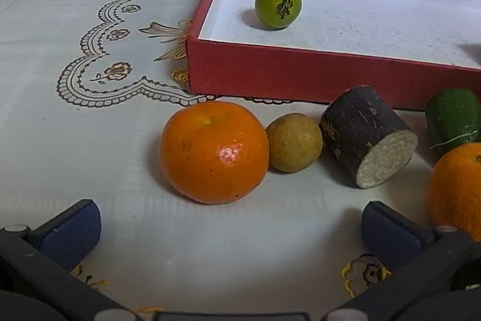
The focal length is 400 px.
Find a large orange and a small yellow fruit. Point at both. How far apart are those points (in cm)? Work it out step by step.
Large orange: at (214, 147), depth ≈ 14.7 cm
Small yellow fruit: at (294, 135), depth ≈ 16.7 cm
Gap across the image ≈ 3.3 cm
Depth gap = 16.7 - 14.7 = 2.0 cm
Distance = √(gap across the image² + depth gap²) = √(3.3² + 2.0²) = 3.9 cm
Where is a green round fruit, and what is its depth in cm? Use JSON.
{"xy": [279, 1], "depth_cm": 27.0}
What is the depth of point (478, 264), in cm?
7.8
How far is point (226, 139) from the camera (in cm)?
15.0
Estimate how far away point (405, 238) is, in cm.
10.2
